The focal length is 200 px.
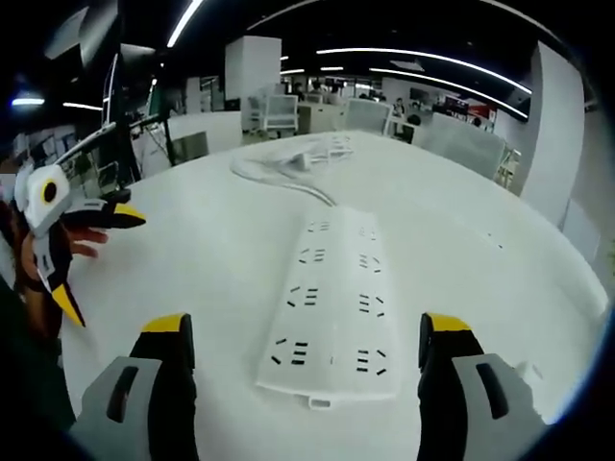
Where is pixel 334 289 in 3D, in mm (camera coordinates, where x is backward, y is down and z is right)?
(-148, 46, 22)

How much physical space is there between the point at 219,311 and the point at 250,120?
4.260 meters

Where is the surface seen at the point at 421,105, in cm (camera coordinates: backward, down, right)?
(-353.5, -288.5, 268.5)

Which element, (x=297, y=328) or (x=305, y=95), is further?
(x=305, y=95)

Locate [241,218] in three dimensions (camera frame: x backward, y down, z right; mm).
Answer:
(-275, -14, -90)

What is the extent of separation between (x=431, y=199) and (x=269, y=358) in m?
0.387

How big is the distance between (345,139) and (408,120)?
7.680 feet

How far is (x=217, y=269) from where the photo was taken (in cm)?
20.0

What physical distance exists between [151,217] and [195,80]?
538.9 centimetres

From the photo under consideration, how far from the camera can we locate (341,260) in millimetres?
176

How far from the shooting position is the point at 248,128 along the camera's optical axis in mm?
3682

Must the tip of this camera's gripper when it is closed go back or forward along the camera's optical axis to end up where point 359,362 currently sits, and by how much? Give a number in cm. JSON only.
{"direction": "back", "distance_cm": 2.6}

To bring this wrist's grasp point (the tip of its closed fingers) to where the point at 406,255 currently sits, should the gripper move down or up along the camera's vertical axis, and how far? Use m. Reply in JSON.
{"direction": "up", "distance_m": 0.023}

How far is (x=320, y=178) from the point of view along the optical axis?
15.24 inches

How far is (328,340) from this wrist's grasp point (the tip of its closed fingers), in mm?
20

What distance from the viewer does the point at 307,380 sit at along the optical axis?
97 millimetres

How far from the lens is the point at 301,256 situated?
18.0 centimetres

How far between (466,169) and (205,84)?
5.501 metres

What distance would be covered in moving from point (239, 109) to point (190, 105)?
1.656m

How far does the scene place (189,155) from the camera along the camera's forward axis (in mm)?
1619

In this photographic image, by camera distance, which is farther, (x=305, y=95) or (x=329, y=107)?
(x=305, y=95)

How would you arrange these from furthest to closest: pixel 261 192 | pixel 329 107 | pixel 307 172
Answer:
pixel 329 107 → pixel 307 172 → pixel 261 192

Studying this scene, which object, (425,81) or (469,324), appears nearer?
(469,324)

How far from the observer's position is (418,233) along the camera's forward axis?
0.842ft

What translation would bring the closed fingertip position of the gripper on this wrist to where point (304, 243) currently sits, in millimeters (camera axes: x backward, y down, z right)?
(-71, -41, -13)

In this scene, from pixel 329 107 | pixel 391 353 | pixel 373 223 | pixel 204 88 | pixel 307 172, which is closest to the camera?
pixel 391 353

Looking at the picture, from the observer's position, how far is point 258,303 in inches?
6.74
